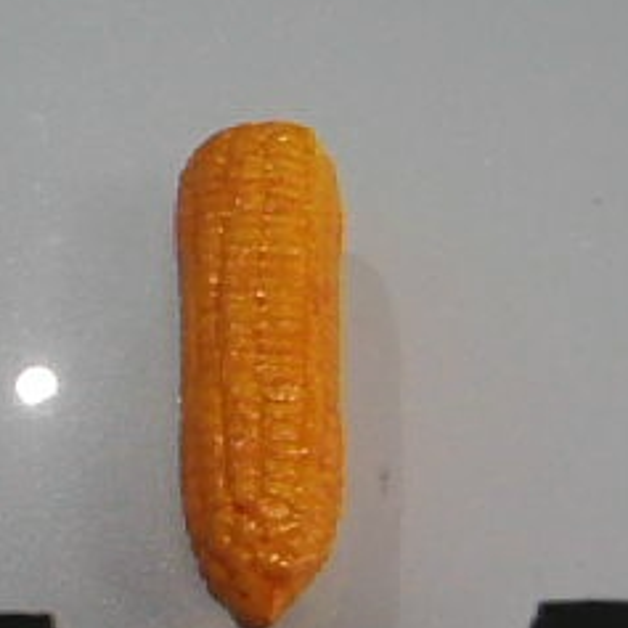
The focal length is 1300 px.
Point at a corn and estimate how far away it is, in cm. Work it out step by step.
Pixel: (258, 221)
Edge pixels: (257, 125), (262, 626)
Size in the image = √((262 - 257)² + (626 - 125)²) = 501 px
True size ≈ 12.8 cm
Distance from the camera = focal length × true size / size in the image = 1300 × 12.8 / 501 = 33.2 cm
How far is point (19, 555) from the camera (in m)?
0.335
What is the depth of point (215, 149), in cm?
34.1
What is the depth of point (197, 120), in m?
0.403
